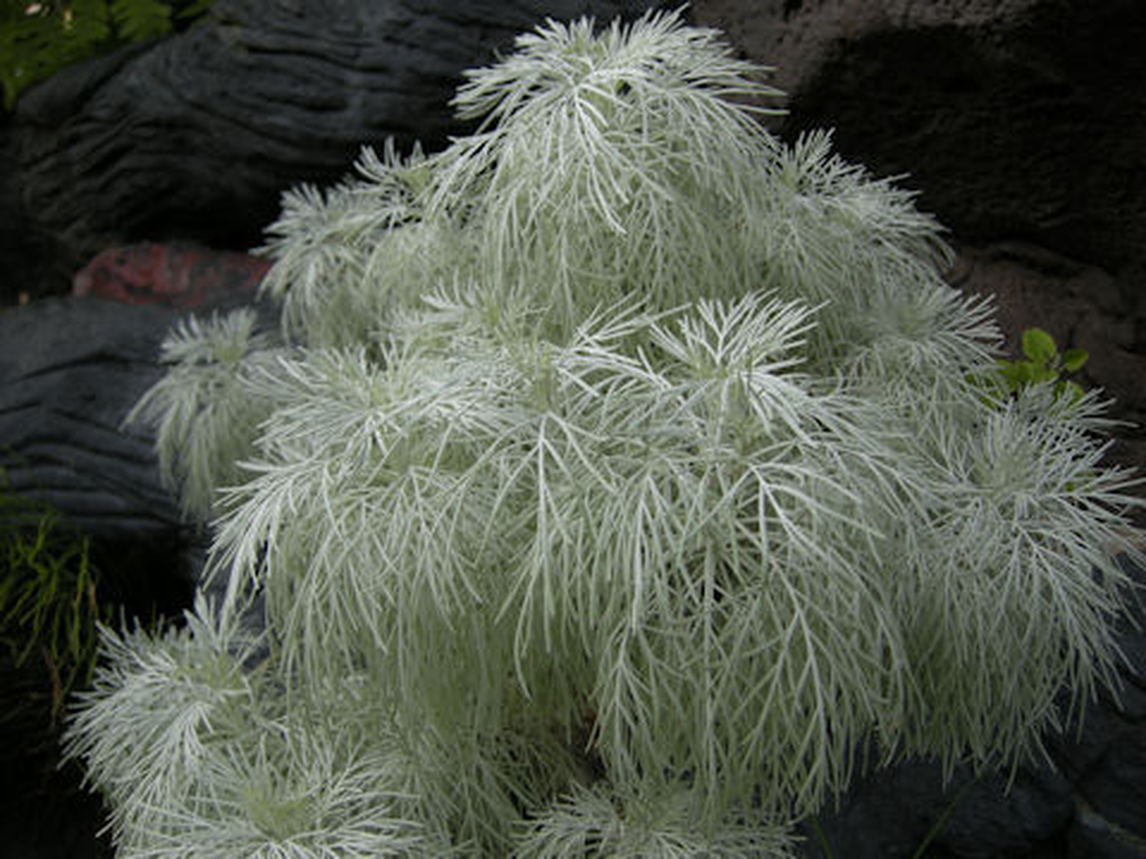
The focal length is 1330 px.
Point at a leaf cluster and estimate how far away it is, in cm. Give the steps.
Location: (1044, 366)
Opposite edges: (1001, 361), (1080, 368)
Size in pixels = √((1080 − 1001)² + (368 − 361)²) = 79 px
True size ≈ 4.5 cm
Depth = focal length × true size ÷ size in pixels = 1330 × 4.5 ÷ 79 = 75.8 cm
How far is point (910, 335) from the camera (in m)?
0.67
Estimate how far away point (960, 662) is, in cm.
58.1
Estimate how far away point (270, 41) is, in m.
1.00
